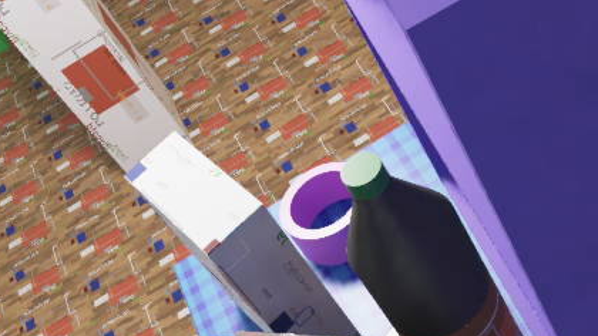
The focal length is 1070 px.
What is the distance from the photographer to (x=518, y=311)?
3.146ft

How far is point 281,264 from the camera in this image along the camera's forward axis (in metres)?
0.93

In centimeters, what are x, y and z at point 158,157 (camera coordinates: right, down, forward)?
(-12.6, -1.0, 98.7)

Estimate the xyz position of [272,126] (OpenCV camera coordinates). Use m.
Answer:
(-0.067, -0.108, 2.779)

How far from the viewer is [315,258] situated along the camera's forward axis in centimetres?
111.3

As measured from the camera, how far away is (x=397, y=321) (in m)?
0.81

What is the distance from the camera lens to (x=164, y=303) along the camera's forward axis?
99.96 inches

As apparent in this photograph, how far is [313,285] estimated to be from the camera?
0.96m

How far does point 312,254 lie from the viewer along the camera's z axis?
3.632 feet

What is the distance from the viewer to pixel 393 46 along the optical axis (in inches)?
32.24

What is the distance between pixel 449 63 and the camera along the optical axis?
0.39 m
